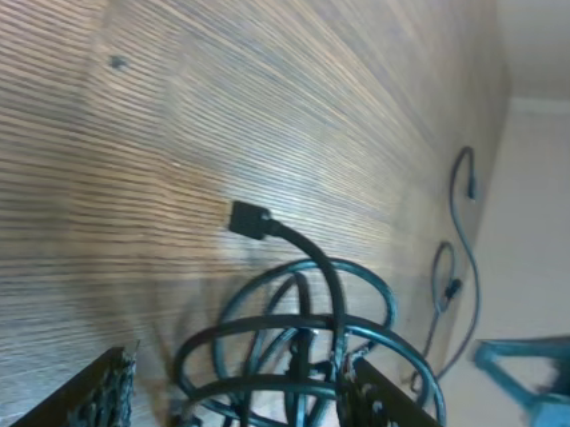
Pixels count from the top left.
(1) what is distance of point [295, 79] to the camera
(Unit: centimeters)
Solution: 24.4 cm
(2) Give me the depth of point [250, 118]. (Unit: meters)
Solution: 0.215 m
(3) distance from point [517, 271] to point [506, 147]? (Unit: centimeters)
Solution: 25.7 cm
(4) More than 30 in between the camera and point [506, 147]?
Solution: yes
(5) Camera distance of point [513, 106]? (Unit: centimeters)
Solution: 94.9 cm
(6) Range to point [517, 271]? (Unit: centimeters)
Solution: 90.1 cm
